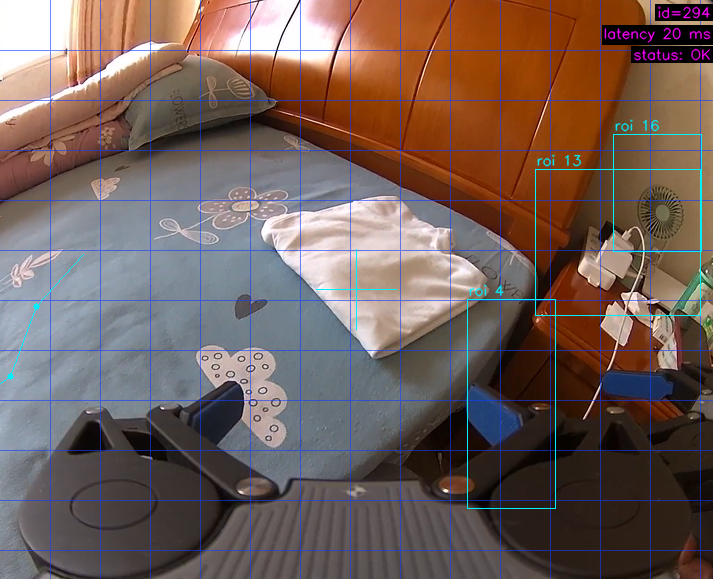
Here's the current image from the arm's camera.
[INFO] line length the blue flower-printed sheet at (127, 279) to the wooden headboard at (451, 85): 64.3 cm.
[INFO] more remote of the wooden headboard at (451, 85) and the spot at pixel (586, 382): The wooden headboard at (451, 85).
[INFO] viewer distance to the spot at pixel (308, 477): 25.8 cm.
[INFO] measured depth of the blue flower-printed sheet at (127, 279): 39.3 cm.
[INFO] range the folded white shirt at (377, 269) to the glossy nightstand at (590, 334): 30.7 cm.
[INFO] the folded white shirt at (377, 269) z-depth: 42.3 cm.
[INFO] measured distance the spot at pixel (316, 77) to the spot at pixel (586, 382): 89.4 cm.
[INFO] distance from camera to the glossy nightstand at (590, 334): 39.0 cm.
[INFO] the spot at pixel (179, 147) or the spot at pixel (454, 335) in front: The spot at pixel (454, 335).
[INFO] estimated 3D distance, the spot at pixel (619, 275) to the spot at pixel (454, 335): 34.7 cm.
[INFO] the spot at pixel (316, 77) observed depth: 77.4 cm.
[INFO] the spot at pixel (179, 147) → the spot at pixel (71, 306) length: 58.7 cm.
